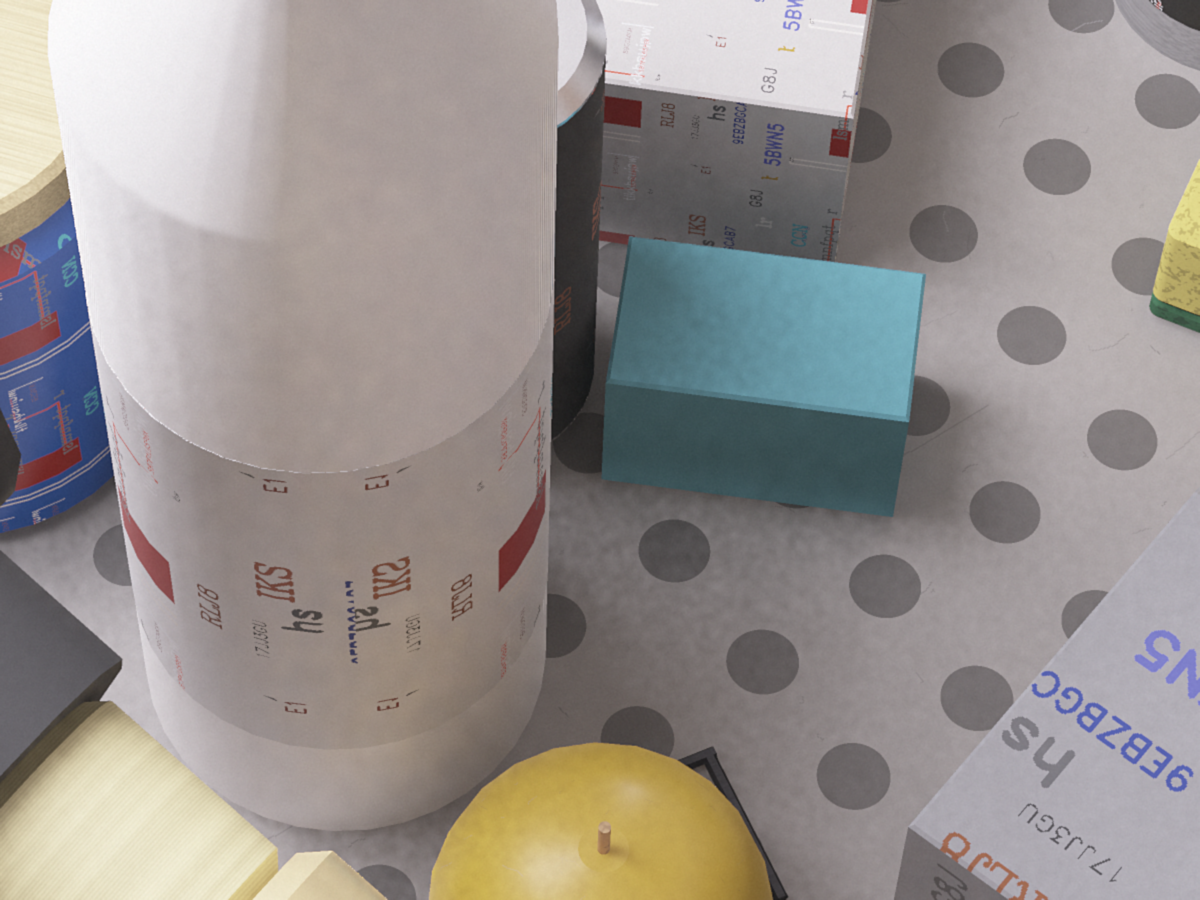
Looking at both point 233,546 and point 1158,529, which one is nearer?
point 233,546

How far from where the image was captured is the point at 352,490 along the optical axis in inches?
30.52

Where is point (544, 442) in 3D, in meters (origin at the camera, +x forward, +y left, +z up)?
(0.825, 0.011, 0.001)

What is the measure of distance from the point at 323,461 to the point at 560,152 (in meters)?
0.112

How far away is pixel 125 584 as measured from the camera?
3.057ft

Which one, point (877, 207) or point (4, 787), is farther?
point (877, 207)

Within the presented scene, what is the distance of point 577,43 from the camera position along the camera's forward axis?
2.769ft

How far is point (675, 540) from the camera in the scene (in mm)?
940

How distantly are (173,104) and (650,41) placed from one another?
25.1 centimetres

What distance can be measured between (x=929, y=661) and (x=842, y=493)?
4.3 cm

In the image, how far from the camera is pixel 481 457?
78.9 centimetres

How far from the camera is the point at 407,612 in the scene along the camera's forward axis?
822 millimetres

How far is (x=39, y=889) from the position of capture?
2.188ft

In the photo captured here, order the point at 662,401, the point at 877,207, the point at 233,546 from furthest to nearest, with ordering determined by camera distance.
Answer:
1. the point at 877,207
2. the point at 662,401
3. the point at 233,546

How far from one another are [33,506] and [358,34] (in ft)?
0.882

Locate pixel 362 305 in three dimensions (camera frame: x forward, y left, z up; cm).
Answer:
(72.1, 4.1, 2.5)

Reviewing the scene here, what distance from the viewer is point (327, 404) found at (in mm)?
748

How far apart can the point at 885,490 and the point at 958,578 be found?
1.02 inches

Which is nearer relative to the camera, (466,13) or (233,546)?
(466,13)

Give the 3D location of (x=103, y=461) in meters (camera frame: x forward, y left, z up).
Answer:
(0.930, 0.110, -0.003)

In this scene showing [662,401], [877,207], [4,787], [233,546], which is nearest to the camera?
[4,787]

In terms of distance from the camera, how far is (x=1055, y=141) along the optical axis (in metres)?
0.997

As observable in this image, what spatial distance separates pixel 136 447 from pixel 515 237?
3.91 inches
